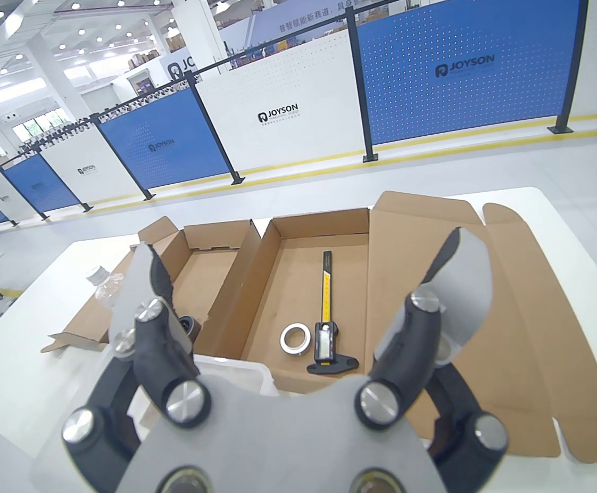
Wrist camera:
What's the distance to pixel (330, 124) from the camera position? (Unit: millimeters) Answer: 2250mm.
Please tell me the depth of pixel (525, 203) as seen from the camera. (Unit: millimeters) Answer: 465mm.
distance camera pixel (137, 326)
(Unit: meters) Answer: 0.078m.
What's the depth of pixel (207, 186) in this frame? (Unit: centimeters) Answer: 300.4cm.
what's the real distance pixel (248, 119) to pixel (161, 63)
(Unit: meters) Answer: 2.897m.
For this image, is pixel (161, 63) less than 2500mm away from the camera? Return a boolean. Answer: False
